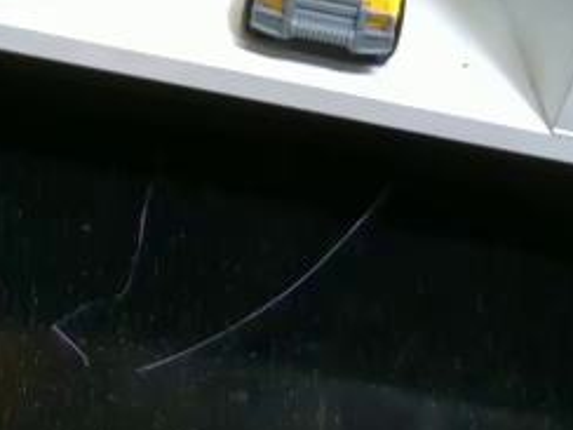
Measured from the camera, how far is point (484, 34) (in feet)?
1.18

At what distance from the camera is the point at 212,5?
0.33 meters

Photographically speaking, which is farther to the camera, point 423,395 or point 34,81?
point 34,81

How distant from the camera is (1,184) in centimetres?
36.3

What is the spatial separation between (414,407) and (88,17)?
0.20 meters

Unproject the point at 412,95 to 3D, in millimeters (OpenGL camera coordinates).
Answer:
(50, 48, -301)

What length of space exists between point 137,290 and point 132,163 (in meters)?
0.09

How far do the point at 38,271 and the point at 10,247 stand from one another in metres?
0.02

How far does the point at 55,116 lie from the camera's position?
0.42m

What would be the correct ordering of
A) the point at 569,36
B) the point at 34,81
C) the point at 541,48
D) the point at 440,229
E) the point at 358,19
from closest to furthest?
the point at 358,19 → the point at 569,36 → the point at 541,48 → the point at 440,229 → the point at 34,81

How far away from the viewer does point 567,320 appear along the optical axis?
0.36 m

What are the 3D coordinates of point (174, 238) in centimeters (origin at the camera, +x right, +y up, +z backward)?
(-5.2, -1.1, -35.7)

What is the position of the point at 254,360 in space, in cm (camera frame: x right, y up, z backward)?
(-1.2, -5.8, -30.8)

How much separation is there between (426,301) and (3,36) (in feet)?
0.70

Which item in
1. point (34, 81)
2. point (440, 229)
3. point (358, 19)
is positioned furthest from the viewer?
point (34, 81)

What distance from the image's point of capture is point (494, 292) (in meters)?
0.37

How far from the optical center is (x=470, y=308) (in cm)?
35.4

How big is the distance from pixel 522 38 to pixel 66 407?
25.6cm

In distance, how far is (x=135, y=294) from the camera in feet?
1.06

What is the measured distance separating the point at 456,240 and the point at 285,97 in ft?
0.47

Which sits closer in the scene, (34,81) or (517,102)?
(517,102)

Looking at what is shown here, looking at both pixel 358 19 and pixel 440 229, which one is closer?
pixel 358 19

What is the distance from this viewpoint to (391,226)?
0.39m
